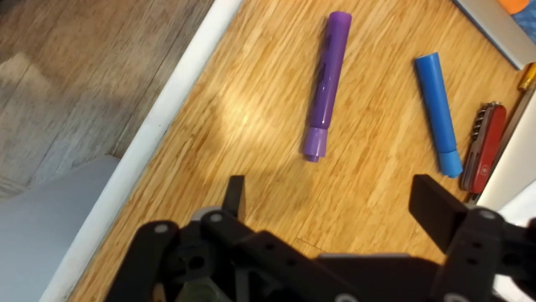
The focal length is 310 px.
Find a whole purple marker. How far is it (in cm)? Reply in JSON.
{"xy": [328, 79], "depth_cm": 24.7}
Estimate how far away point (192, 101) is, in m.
0.23
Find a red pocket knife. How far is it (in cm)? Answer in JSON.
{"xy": [487, 147], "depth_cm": 30.6}
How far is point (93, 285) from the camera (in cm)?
23.1
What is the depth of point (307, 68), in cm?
25.8
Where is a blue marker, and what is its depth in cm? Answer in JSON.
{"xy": [437, 109], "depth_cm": 28.5}
